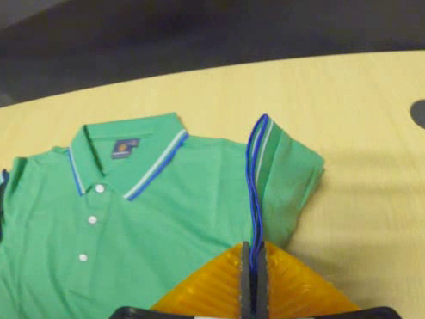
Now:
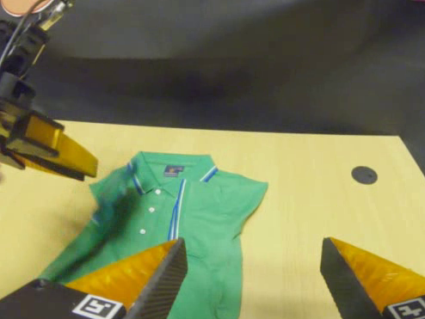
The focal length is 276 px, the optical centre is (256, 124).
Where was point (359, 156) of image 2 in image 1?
[414, 85]
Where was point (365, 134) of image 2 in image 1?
[412, 50]
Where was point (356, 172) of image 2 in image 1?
[417, 111]
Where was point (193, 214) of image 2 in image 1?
[150, 219]
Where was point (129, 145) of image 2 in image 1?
[77, 119]
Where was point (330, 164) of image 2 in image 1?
[373, 101]
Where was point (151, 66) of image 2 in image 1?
[85, 5]
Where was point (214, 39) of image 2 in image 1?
out of view
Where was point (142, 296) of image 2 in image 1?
on the gripper
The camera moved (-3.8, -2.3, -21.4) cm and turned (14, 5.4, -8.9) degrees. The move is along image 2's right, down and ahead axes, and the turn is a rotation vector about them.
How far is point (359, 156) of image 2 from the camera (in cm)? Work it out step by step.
In image 1: (414, 85)
Lens distortion: too large to triangulate
Estimated depth ≈ 56.1 cm
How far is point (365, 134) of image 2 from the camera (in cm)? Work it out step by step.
In image 1: (412, 50)
Lens distortion: too large to triangulate
Estimated depth ≈ 63.8 cm
